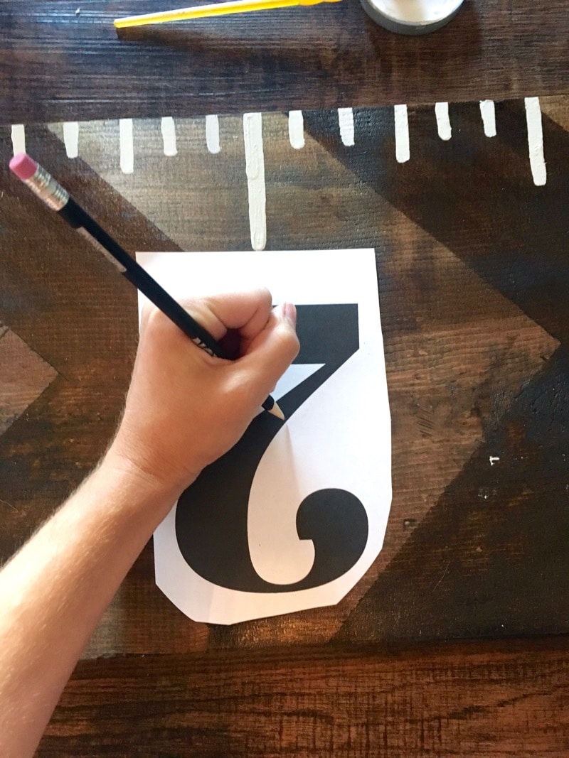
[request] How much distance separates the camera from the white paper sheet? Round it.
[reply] Looks like 48cm.
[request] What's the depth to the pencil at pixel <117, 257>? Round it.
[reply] Estimated at 37cm.
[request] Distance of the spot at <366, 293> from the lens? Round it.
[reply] Looks like 50cm.
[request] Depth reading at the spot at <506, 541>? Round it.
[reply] 48cm.
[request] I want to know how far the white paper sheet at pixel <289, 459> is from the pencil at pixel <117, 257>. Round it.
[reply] Estimated: 17cm.
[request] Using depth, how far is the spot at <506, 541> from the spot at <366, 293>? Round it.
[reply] My estimate is 17cm.
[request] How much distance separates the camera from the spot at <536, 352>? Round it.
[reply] Close to 49cm.
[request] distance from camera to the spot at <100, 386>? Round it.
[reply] Depth: 48cm.
